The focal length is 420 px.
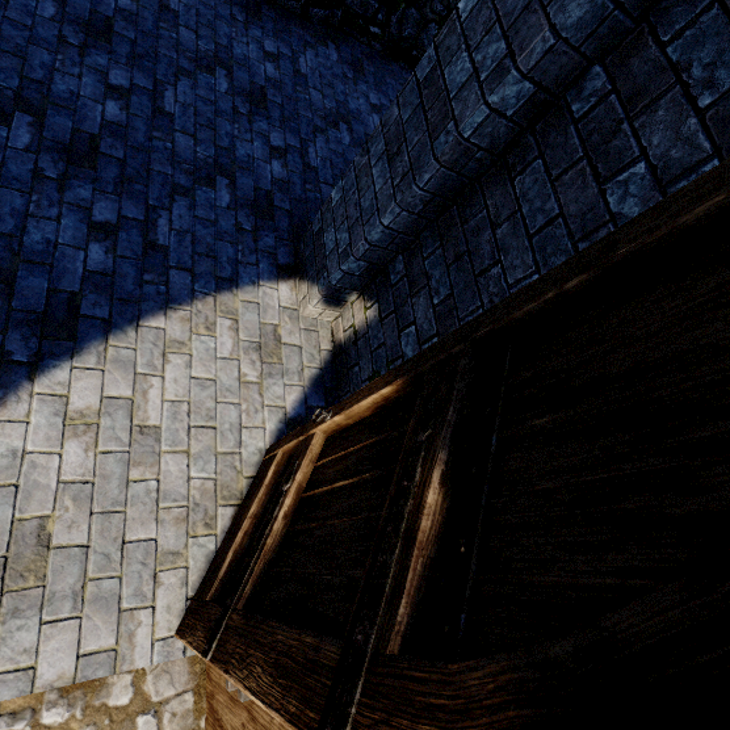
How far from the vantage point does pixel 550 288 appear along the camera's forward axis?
49.7 inches

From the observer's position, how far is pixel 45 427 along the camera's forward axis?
251 centimetres

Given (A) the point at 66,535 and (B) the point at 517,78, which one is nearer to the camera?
(B) the point at 517,78

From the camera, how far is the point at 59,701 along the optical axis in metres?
2.10

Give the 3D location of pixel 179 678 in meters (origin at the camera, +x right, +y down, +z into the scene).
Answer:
(-1.12, 1.88, 2.41)

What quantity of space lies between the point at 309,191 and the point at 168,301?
2.11 metres

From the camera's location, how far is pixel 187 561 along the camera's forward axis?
264 cm

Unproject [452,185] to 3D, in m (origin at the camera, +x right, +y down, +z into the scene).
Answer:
(0.52, -1.09, 2.62)

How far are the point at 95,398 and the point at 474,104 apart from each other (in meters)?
2.86

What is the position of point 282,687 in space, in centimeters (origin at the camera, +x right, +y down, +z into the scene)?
(-24, 95, 119)

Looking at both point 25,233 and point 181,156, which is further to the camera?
point 181,156

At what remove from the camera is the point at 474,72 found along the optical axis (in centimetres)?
226

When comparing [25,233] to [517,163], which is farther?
[25,233]

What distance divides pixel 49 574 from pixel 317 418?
1.73 m

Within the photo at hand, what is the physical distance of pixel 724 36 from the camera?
5.30 feet

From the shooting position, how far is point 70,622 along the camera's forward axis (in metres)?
2.22

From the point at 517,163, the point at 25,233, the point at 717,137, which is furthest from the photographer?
the point at 25,233

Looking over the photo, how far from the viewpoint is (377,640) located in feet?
3.28

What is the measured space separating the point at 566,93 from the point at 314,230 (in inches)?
86.5

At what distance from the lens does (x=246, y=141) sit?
4.34m

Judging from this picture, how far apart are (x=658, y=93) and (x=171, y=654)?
12.2 ft

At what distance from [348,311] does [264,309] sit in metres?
0.74

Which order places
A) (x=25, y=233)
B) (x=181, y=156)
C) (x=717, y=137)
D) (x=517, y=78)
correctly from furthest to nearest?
(x=181, y=156), (x=25, y=233), (x=517, y=78), (x=717, y=137)
